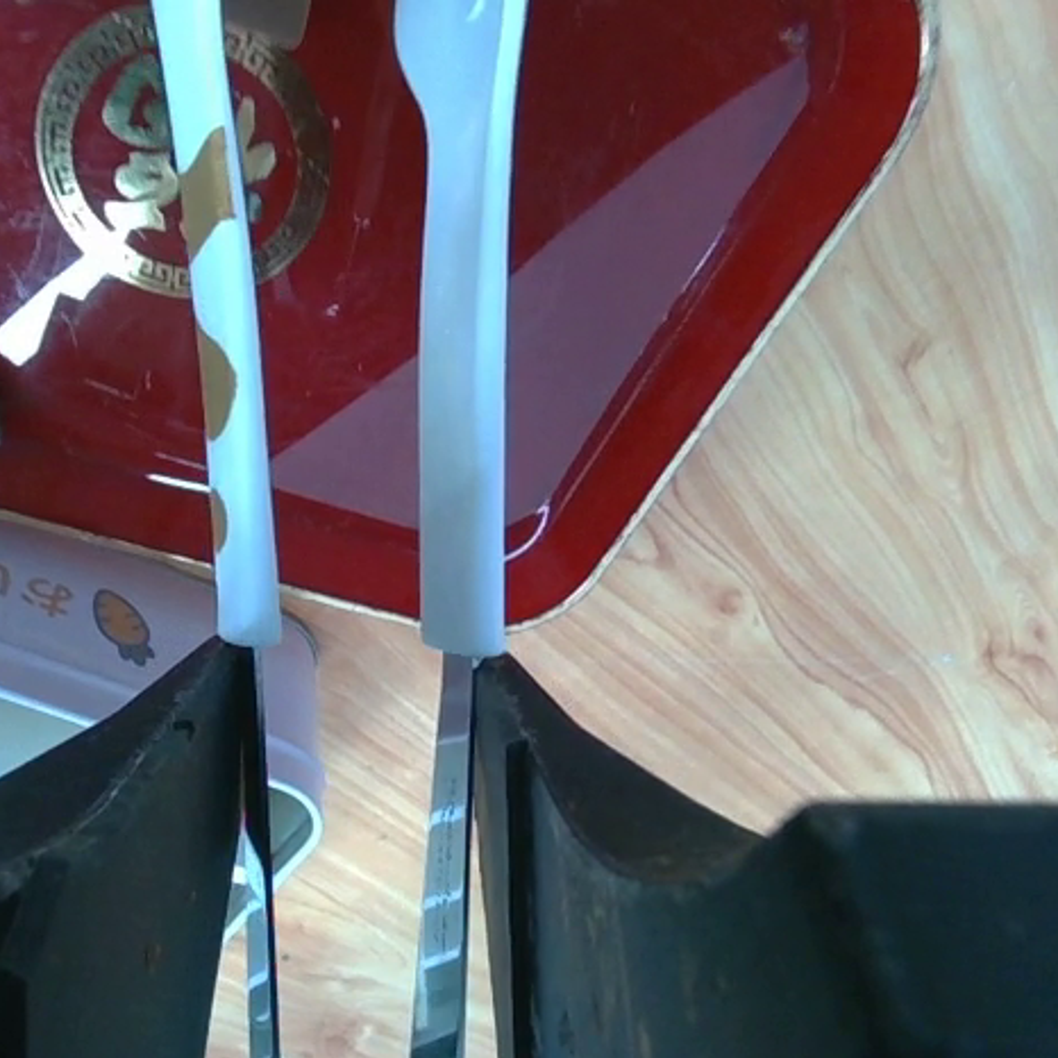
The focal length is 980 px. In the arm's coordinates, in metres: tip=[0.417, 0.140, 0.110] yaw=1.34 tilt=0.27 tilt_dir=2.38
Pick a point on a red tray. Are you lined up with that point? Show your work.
Red tray: pixel (716, 114)
Going straight down, the gripper lands at: (319, 380)
Error right in the image ≈ 0.082 m
Error up in the image ≈ 0.054 m
Image right, in the arm's axes = (cos(yaw), sin(yaw)) = (cos(1.34), sin(1.34)) = (0.229, 0.973)
Image up, in the arm's axes = (-sin(yaw), cos(yaw)) = (-0.973, 0.229)
Move = error right * image right + error up * image up = 0.082 * (0.229, 0.973) + 0.054 * (-0.973, 0.229) = (-0.034, 0.092) m
Target = tip + move = (0.417, 0.140) + (-0.034, 0.092) = (0.383, 0.232) m
Length of the move = sqrt((-0.034)^2 + 0.092^2) = 0.098 m
Lined up (within 0.02 m)? 0.098 >= 0.02, so no
